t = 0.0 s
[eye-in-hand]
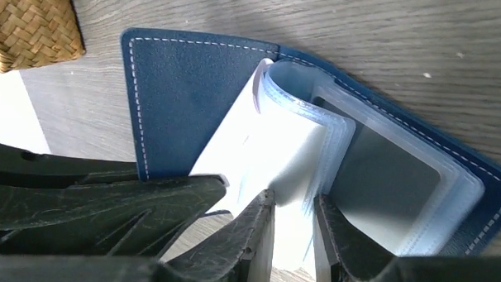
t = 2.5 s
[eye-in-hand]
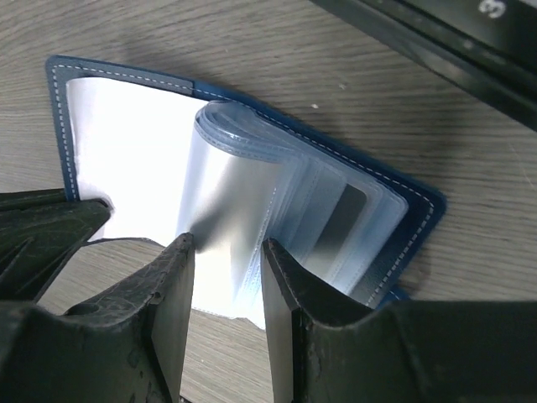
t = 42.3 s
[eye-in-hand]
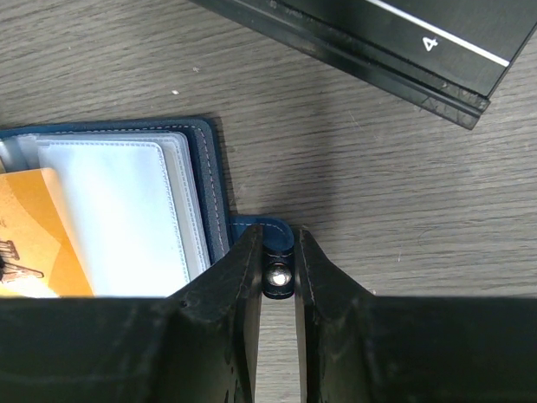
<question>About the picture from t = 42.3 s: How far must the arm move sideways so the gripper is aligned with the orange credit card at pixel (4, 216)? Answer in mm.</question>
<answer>Left: 111 millimetres</answer>
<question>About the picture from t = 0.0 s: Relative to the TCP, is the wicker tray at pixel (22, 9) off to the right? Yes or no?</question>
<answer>No</answer>
